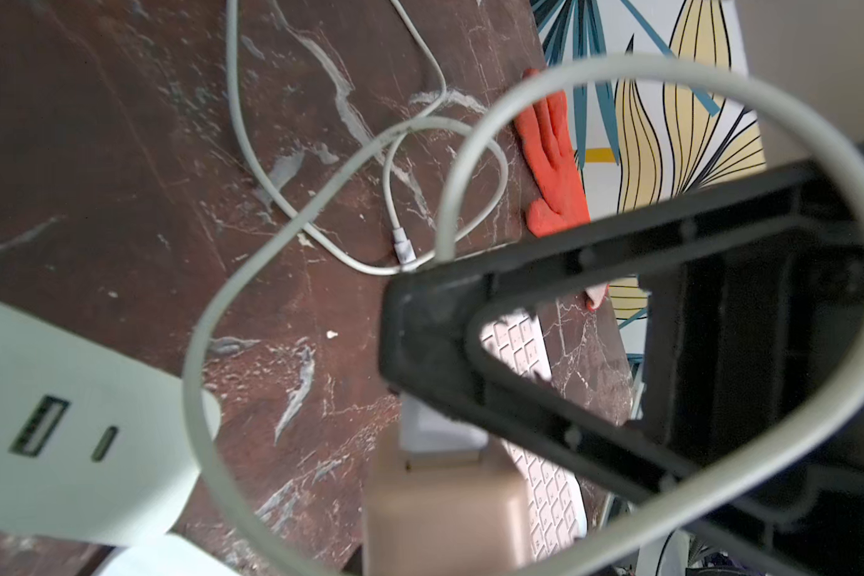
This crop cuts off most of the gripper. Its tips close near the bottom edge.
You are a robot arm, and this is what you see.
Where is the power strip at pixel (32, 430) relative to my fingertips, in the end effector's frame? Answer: Left: 3.9 inches, up: 1.0 inches and forward: 0.5 inches
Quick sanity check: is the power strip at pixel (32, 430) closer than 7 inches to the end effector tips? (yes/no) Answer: Yes
